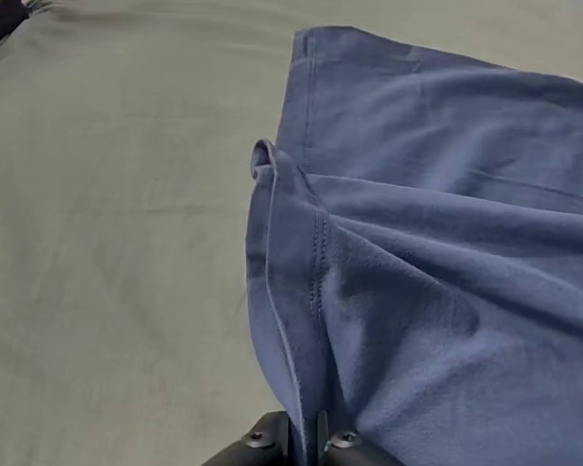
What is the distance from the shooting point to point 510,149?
0.206 m

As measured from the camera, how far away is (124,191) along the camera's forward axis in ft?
0.651

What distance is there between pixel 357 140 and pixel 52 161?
0.683ft

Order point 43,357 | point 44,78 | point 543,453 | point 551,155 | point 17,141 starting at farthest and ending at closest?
point 44,78 → point 17,141 → point 551,155 → point 43,357 → point 543,453

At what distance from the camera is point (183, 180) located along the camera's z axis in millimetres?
201

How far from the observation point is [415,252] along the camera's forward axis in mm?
154

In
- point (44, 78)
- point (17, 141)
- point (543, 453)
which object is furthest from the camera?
point (44, 78)

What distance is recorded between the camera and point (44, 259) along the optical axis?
0.568ft

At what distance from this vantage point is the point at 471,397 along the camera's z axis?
0.119 metres

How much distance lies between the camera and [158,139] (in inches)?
8.78

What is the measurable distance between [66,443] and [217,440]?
0.071 m

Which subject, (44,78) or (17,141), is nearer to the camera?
(17,141)

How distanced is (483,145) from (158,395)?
0.228m

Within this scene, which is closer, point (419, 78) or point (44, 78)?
point (419, 78)

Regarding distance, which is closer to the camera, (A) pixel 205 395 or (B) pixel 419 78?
(A) pixel 205 395

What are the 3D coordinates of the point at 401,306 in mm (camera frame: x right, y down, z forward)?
(44, 29, 139)

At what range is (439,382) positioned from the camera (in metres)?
0.122

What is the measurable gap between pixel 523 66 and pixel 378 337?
341mm

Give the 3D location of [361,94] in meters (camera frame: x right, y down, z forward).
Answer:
(0.048, -0.097, 0.238)

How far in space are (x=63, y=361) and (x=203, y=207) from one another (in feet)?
0.350

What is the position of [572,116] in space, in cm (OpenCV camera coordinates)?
(23.3, -10.3, 23.3)

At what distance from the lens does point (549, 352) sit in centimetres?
12.6

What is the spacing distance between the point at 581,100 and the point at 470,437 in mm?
307
